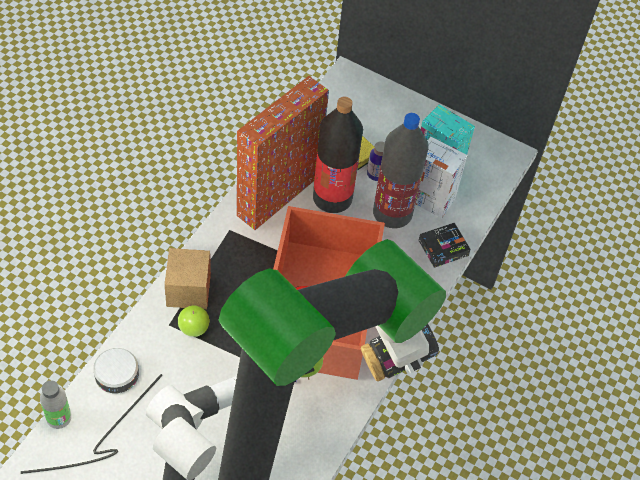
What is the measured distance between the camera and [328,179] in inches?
90.50

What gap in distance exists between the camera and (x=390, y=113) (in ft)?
8.414

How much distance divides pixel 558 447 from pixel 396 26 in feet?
3.698

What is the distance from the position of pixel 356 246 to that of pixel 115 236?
974 mm

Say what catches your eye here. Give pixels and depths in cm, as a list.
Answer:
- box (279, 152): 220.9 cm

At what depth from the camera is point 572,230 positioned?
3.157 m

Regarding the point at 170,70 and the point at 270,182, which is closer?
the point at 270,182

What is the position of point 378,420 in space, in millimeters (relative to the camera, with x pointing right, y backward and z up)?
(148, -2779, -455)

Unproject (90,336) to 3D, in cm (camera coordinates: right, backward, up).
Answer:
(-59.6, -285.9, -25.0)

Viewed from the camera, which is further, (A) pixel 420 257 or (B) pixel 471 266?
(B) pixel 471 266

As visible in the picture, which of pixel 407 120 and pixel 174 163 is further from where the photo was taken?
pixel 174 163

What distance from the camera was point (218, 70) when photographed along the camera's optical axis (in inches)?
134.42

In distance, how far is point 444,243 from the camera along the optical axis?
7.652 feet

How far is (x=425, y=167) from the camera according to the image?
2308 mm

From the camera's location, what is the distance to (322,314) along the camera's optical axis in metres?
1.368

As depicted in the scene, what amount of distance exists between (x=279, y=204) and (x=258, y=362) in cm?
105.9

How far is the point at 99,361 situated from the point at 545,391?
126.3 centimetres

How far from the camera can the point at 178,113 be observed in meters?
3.305
